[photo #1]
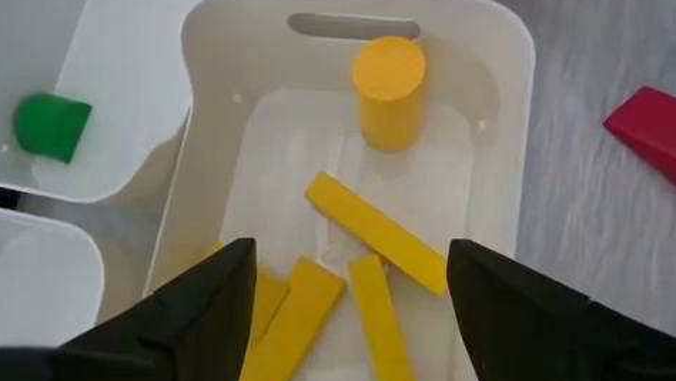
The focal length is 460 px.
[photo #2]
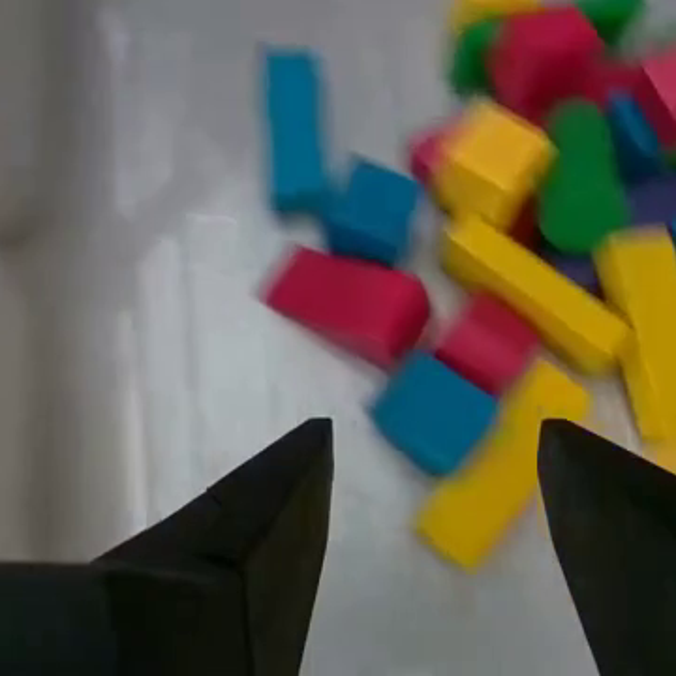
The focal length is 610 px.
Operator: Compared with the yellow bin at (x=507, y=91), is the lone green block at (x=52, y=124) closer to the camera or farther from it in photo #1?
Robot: Farther
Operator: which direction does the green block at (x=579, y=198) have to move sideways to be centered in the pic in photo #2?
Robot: Left
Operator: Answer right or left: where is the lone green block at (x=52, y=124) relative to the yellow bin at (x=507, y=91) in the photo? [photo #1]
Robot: Left
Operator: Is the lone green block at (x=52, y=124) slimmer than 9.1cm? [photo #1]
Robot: Yep
